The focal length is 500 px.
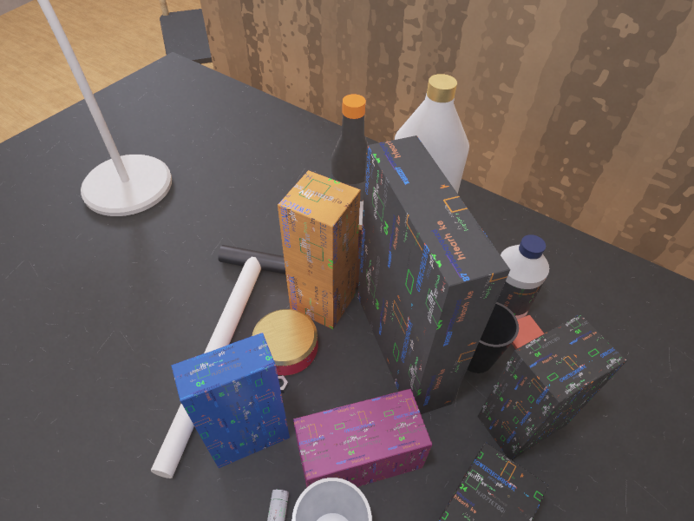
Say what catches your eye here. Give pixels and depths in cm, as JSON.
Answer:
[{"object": "bottle", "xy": [524, 274], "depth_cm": 63.4}, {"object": "box", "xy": [423, 272], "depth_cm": 45.0}]

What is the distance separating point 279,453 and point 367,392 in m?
0.13

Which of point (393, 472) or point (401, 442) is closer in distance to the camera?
point (401, 442)

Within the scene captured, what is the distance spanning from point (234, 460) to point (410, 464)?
202 mm

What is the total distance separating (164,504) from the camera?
546 mm

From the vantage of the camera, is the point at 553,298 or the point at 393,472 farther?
the point at 553,298

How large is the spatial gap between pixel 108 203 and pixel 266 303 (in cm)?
33.0

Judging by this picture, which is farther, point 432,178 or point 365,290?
point 365,290

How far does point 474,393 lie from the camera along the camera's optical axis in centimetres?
63.5

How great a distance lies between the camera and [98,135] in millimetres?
958

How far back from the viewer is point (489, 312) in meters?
0.46

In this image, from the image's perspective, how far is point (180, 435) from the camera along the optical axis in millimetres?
571

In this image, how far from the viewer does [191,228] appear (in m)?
0.81

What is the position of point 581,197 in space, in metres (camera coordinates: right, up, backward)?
(0.433, 0.116, -0.918)

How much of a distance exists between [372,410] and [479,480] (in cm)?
12.8

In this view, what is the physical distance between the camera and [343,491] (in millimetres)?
499

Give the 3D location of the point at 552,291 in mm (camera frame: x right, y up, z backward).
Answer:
(306, -46, -741)

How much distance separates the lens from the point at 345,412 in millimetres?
535
